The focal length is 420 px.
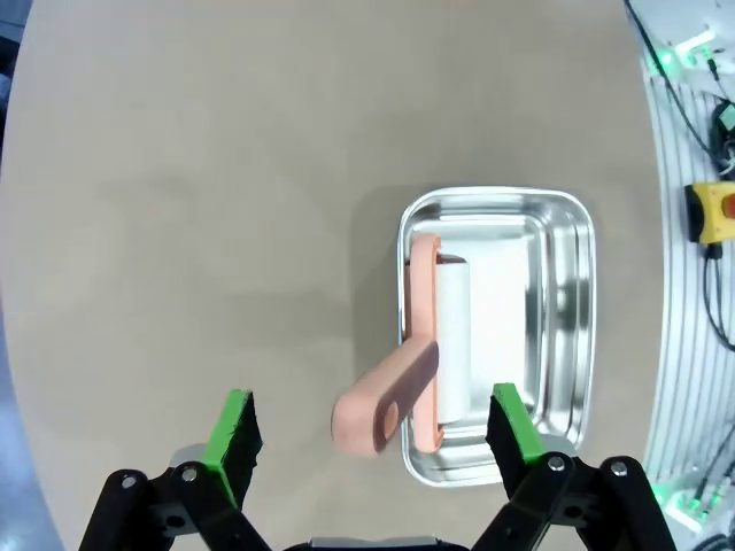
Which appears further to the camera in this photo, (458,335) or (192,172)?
(192,172)

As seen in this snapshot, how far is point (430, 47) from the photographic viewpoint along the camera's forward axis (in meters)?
0.280

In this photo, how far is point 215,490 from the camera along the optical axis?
3.52 inches

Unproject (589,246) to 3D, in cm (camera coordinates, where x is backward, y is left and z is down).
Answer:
(-23.5, -14.0, -2.2)

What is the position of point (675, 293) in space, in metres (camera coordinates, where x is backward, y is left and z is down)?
(-0.455, -0.419, 0.015)

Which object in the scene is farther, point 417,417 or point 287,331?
point 287,331

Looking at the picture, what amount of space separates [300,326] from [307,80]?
17.8 cm

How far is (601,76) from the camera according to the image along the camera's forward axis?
0.286 metres

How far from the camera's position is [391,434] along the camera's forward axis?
14.1 centimetres

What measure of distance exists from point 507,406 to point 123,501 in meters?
0.111

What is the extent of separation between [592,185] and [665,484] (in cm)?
51.2

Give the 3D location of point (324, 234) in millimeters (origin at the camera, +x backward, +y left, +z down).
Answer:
(-286, 28, -33)

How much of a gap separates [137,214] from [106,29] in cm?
17.9

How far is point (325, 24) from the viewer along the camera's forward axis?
0.904ft

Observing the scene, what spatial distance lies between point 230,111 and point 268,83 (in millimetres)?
35

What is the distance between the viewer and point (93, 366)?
0.929 feet

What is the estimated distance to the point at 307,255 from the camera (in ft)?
0.938

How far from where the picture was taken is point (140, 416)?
0.287 meters

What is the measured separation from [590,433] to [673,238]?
0.323 meters

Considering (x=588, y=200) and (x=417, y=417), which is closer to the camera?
(x=417, y=417)

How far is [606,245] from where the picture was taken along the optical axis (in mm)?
295
